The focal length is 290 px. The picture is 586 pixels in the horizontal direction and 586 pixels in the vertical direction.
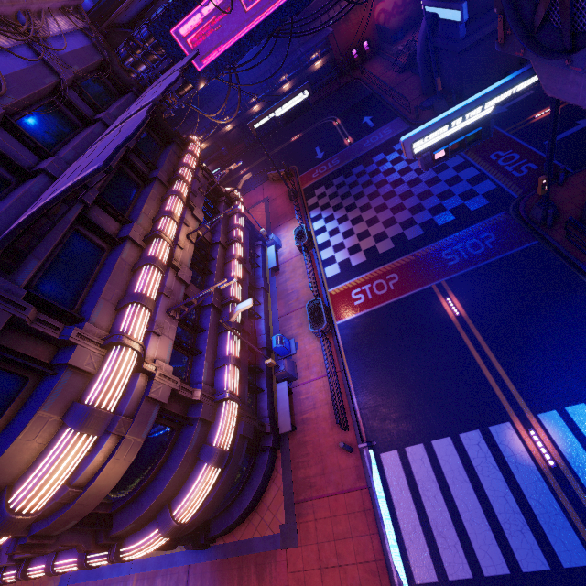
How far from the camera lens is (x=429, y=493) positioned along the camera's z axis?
34.4ft

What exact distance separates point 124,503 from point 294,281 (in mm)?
14477

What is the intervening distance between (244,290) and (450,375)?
461 inches

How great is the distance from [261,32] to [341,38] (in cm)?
2512

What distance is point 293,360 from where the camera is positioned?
54.5 ft

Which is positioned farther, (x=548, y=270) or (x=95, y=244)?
(x=548, y=270)

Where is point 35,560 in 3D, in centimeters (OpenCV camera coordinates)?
(-997, 1036, 1134)

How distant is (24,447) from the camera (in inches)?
263

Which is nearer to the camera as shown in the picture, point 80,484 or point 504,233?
point 80,484

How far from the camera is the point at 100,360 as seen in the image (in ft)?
26.1

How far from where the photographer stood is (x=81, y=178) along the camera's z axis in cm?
545

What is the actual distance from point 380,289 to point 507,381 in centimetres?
727

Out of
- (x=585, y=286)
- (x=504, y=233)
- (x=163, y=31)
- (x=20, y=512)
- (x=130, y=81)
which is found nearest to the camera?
(x=20, y=512)

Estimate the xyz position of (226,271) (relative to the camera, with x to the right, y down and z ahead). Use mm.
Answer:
(-3763, -1220, 16609)

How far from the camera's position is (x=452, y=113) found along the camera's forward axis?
33.7 feet

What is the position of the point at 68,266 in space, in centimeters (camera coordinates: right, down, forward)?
(-711, -83, 927)

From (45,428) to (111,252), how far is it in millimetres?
6067

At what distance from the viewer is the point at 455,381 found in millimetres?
12125

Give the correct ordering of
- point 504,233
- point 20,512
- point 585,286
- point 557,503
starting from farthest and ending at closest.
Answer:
point 504,233, point 585,286, point 557,503, point 20,512

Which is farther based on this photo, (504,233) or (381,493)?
(504,233)

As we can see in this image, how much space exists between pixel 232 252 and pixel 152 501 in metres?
12.3

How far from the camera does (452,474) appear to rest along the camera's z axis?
1046 centimetres

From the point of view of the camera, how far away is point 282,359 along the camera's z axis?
15.8 meters
